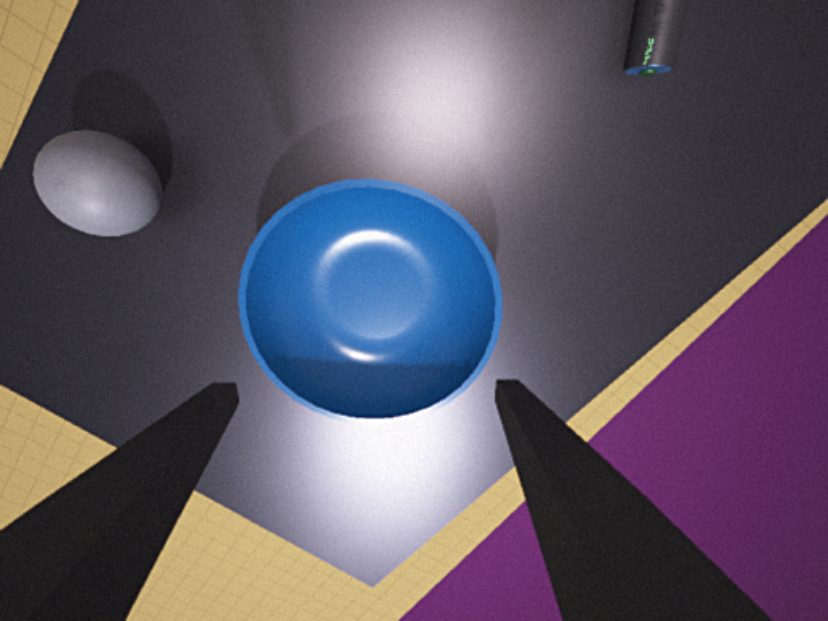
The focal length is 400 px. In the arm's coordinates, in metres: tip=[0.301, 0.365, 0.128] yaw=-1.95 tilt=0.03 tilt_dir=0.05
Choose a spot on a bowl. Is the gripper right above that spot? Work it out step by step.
Bowl: pixel (371, 301)
Going straight down, the gripper lands at: (383, 296)
Error right in the picture ~ -0.007 m
Error up in the picture ~ -0.003 m
Picture right, in the arm's axes = (cos(yaw), sin(yaw)) = (cos(-1.95), sin(-1.95)) = (-0.370, -0.929)
Picture up, in the arm's axes = (-sin(yaw), cos(yaw)) = (0.929, -0.370)
Move = error right * picture right + error up * picture up = -0.007 * (-0.370, -0.929) + (-0.003) * (0.929, -0.370) = (0.000, 0.008) m
Goal = tip + move = (0.301, 0.365) + (0.000, 0.008) = (0.301, 0.373) m
Distance to move = sqrt(0.000**2 + 0.008**2) = 0.008 m
Lined up (within 0.02 m)? 0.008 < 0.02, so yes
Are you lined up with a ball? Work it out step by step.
Ball: pixel (97, 183)
Going straight down, the gripper lands at: (383, 296)
Error right in the picture ~ -0.099 m
Error up in the picture ~ 0.054 m
Picture right, in the arm's axes = (cos(yaw), sin(yaw)) = (cos(-1.95), sin(-1.95)) = (-0.370, -0.929)
Picture up, in the arm's axes = (-sin(yaw), cos(yaw)) = (0.929, -0.370)
Move = error right * picture right + error up * picture up = -0.099 * (-0.370, -0.929) + 0.054 * (0.929, -0.370) = (0.087, 0.072) m
Goal = tip + move = (0.301, 0.365) + (0.087, 0.072) = (0.388, 0.437) m
Distance to move = sqrt(0.087**2 + 0.072**2) = 0.113 m
Lined up (within 0.02 m)? 0.113 >= 0.02, so no
